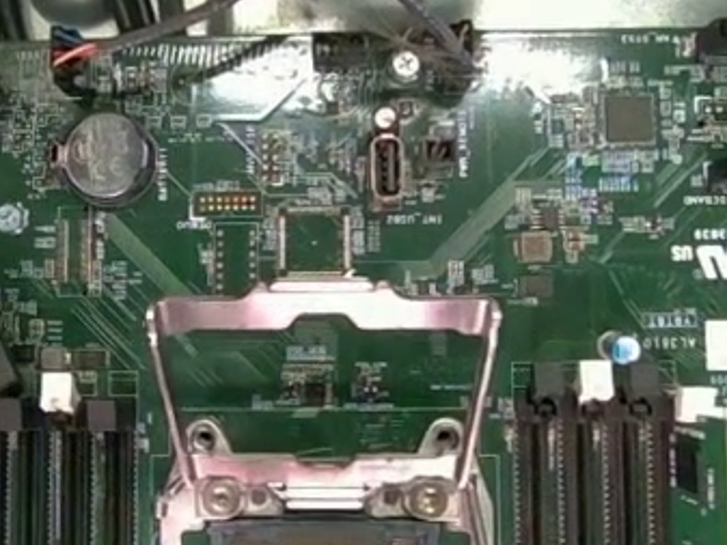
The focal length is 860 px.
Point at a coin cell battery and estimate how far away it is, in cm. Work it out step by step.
Pixel: (106, 158)
Opposite edges: (75, 125), (142, 192)
Size in the image = sqrt((142 - 75)^2 + (192 - 125)^2) = 95 px
Physical size: about 2.2 cm
Depth = focal length * physical size / size in the image = 860 * 2.2 / 95 = 19.9 cm
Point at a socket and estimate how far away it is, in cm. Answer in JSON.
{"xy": [322, 537], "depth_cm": 15.5}
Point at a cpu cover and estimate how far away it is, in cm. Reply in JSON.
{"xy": [322, 309], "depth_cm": 14.5}
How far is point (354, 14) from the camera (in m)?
0.217
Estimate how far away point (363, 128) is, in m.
0.202
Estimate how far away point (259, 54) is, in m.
0.205
